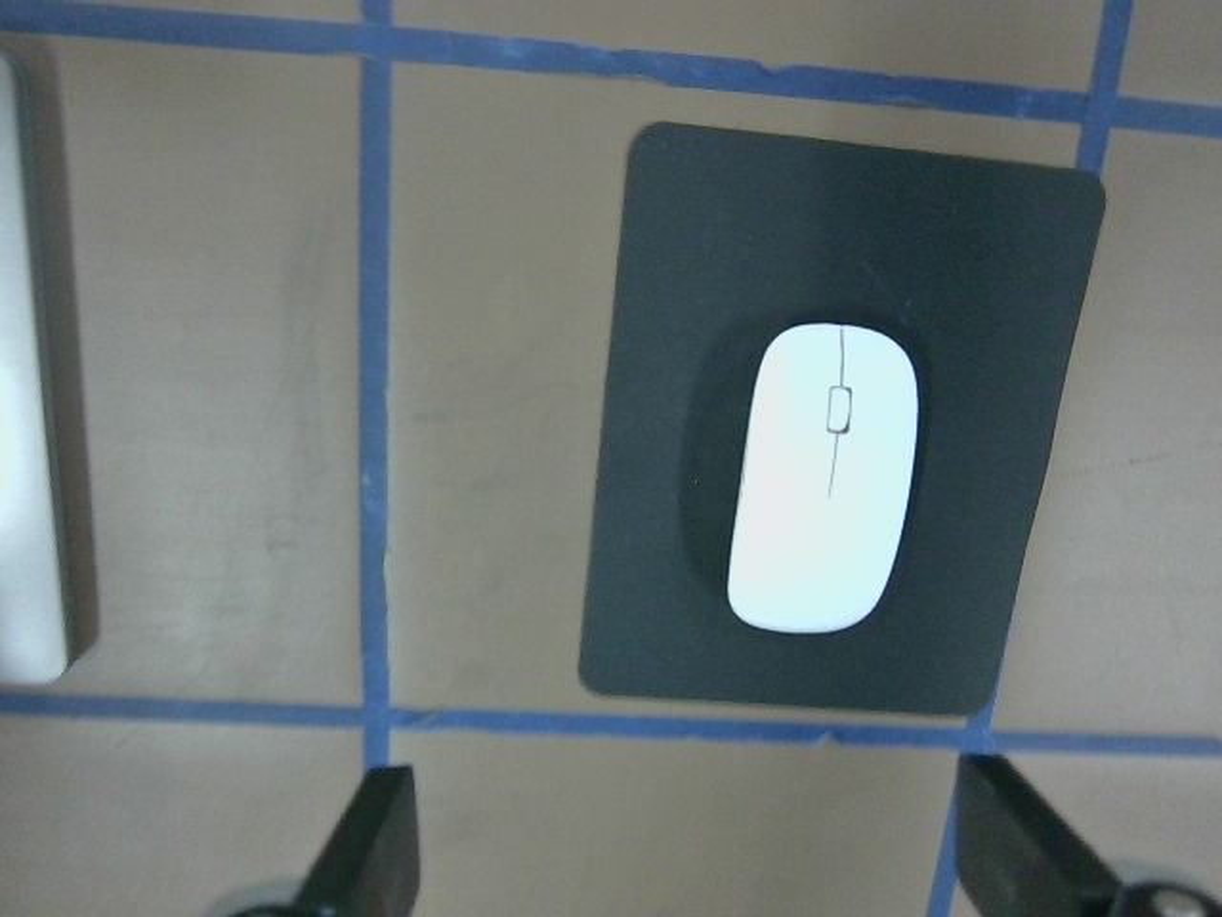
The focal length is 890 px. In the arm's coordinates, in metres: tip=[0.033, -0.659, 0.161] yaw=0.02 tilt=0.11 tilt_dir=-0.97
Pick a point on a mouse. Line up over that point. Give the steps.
Mouse: at (829, 453)
Going straight down, the gripper lands at: (623, 532)
Error right in the picture ≈ 0.067 m
Error up in the picture ≈ 0.033 m
Picture right, in the arm's axes = (cos(yaw), sin(yaw)) = (cos(0.02), sin(0.02)) = (1.000, 0.020)
Picture up, in the arm's axes = (-sin(yaw), cos(yaw)) = (-0.020, 1.000)
Move = error right × picture right + error up × picture up = 0.067 × (1.000, 0.020) + 0.033 × (-0.020, 1.000) = (0.066, 0.034) m
Target = tip + move = (0.033, -0.659) + (0.066, 0.034) = (0.099, -0.625) m
Distance to move = √(0.066² + 0.034²) = 0.074 m
Lined up before moving (within 0.02 m)? 0.074 ≥ 0.02, so no
